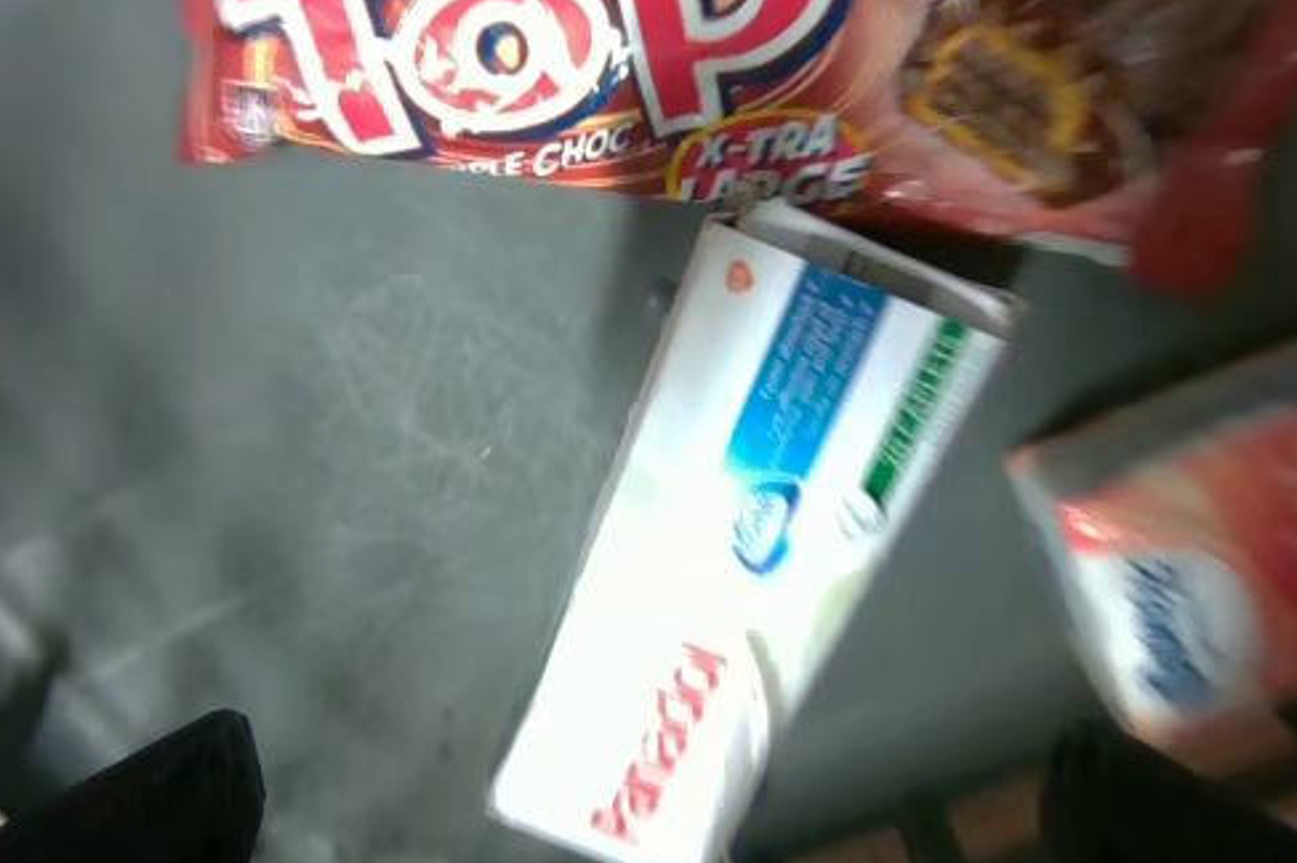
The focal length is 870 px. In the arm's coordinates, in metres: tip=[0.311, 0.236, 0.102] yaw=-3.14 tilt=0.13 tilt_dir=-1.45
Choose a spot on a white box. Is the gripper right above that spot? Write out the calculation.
White box: at (813, 379)
Where the gripper would land: (646, 549)
Gap right in the image ~ 0.026 m
Gap up in the image ~ 0.031 m
Image right, in the arm's axes = (cos(yaw), sin(yaw)) = (cos(-3.14), sin(-3.14)) = (-1.000, -0.002)
Image up, in the arm's axes = (-sin(yaw), cos(yaw)) = (0.002, -1.000)
Move = gap right * image right + gap up * image up = 0.026 * (-1.000, -0.002) + 0.031 * (0.002, -1.000) = (-0.026, -0.031) m
Goal = tip + move = (0.311, 0.236) + (-0.026, -0.031) = (0.285, 0.205) m
Distance to move = sqrt((-0.026)**2 + (-0.031)**2) = 0.040 m
Lined up (within 0.02 m)? 0.040 >= 0.02, so no
